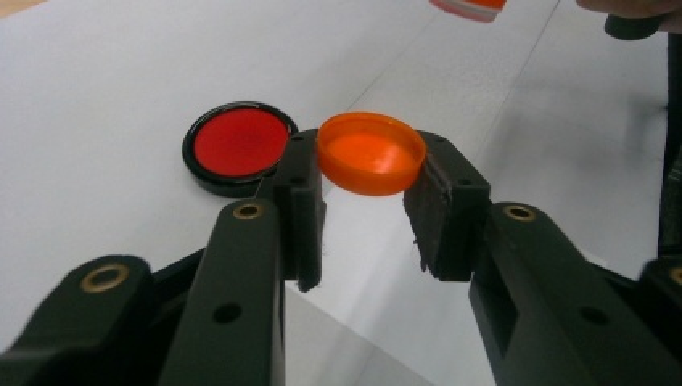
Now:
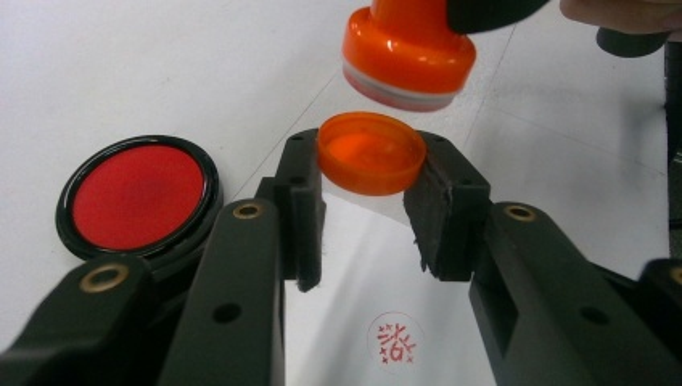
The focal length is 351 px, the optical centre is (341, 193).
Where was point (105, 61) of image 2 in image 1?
[203, 50]
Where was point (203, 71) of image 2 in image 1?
[280, 60]
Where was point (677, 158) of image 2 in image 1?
[676, 147]
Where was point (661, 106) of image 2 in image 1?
[663, 106]
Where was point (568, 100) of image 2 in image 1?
[582, 98]
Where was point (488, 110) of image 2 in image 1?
[512, 101]
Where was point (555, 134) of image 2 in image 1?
[569, 123]
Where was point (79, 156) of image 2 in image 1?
[189, 116]
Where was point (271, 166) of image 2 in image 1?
hidden
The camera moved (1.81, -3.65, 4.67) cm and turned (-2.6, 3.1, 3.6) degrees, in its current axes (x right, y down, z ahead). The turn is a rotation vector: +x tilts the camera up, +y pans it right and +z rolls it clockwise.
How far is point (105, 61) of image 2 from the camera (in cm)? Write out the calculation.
In image 1: (203, 50)
Lens distortion: small
With the camera's turn undone = (203, 50) rotated by (2.6, -3.1, -3.6) degrees = (168, 37)
Disparity in x = 168 - 105 = 63 px
Pixels from centre = 168 - 341 = -173 px
Depth = (focal length * move right - pixels from centre * move ahead) / disparity = (351 * 1.81 - (-173) * 4.67) / 63 = (635.31 - (-807.91)) / 63 = 1443.22 / 63 = 22.9 cm
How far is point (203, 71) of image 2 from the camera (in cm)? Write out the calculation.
In image 1: (280, 60)
Lens distortion: small
With the camera's turn undone = (280, 60) rotated by (2.6, -3.1, -3.6) degrees = (250, 45)
Disparity in x = 250 - 203 = 47 px
Pixels from centre = 250 - 341 = -91 px
Depth = (focal length * move right - pixels from centre * move ahead) / disparity = (351 * 1.81 - (-91) * 4.67) / 47 = (635.31 - (-424.97)) / 47 = 1060.28 / 47 = 22.6 cm
